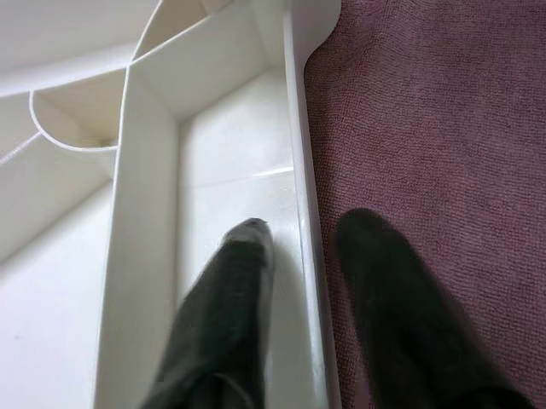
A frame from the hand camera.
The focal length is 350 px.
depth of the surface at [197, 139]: 15 cm
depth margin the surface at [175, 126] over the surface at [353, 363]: 5 cm
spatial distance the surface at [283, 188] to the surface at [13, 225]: 12 cm
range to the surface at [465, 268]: 10 cm
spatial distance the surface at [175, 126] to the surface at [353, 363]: 12 cm
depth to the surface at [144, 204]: 12 cm
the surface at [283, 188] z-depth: 13 cm
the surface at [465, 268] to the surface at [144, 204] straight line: 11 cm
